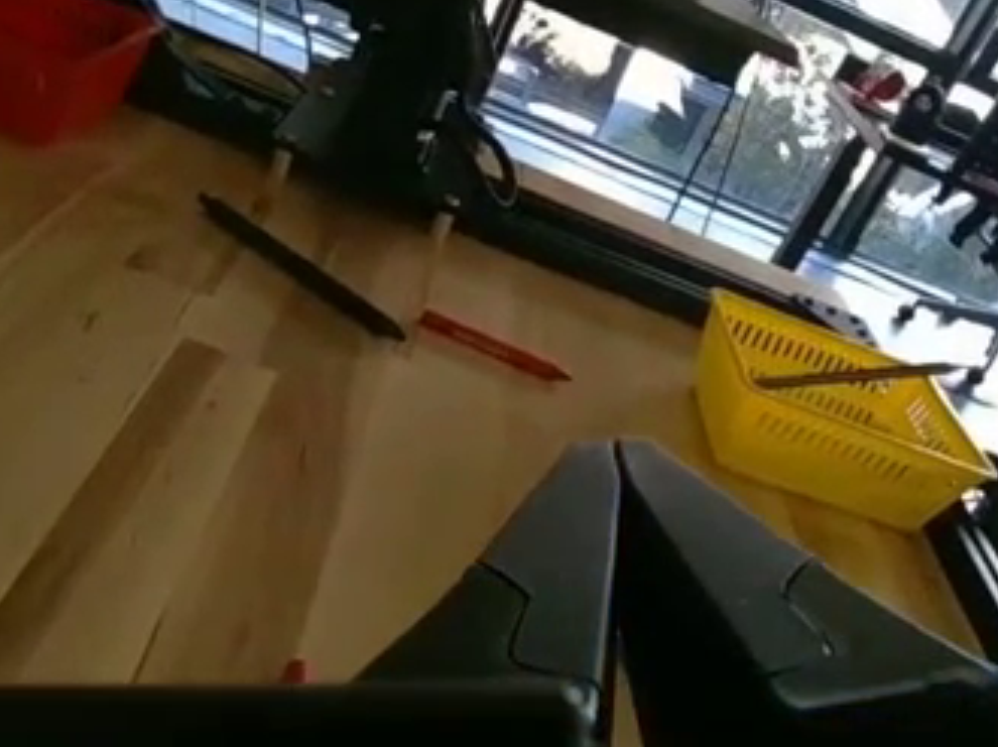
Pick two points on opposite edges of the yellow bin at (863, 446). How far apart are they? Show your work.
True span ≈ 15.9 cm
Edges: (700, 370), (989, 479)
Span in pixels = √((989 - 700)² + (479 - 370)²) = 309 px
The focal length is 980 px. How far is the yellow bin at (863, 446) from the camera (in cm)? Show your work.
Distance = focal length × true span / span in pixels = 980 × 15.9 / 309 = 50.4 cm
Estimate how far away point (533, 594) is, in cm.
6.9
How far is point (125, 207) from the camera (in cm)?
49.7
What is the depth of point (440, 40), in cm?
60.6
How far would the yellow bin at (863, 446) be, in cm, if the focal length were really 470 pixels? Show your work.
Distance = focal length × true span / span in pixels = 470 × 15.9 / 309 = 24.2 cm
